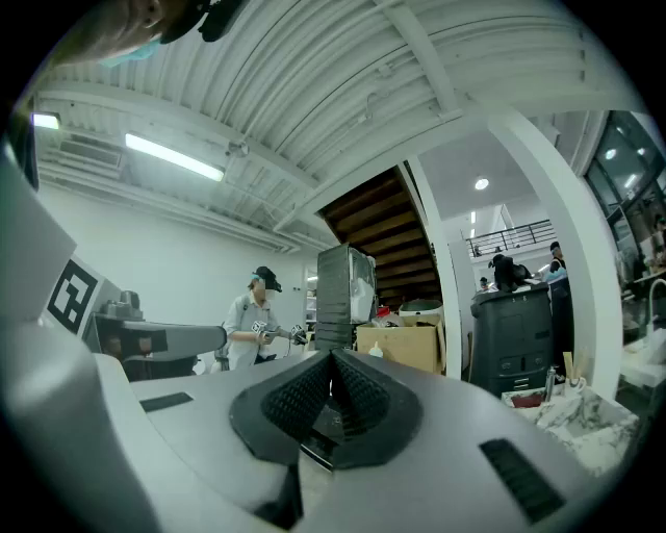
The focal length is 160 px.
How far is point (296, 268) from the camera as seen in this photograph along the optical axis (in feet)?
10.720

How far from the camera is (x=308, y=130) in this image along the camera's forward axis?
3.986 ft

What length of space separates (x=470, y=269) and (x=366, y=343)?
181.8 centimetres

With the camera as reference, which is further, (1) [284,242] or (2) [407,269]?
(1) [284,242]

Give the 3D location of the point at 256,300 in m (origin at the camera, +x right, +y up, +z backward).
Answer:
(-0.628, -0.248, -1.201)

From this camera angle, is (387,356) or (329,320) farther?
(329,320)

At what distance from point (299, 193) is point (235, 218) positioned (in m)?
1.328

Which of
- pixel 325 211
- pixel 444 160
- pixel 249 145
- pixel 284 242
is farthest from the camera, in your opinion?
pixel 444 160

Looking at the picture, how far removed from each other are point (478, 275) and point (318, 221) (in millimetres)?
5670

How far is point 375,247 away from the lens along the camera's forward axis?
2346 mm

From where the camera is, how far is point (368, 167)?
1384 mm

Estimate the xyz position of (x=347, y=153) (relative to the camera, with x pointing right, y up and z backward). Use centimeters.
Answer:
(14.9, 125.2, -145.7)

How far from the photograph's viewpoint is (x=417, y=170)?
1.159 m

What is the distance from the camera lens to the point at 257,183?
1806 mm

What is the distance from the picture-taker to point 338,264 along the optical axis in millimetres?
1626

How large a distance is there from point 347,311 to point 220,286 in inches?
79.82

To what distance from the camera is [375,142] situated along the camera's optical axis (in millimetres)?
1240
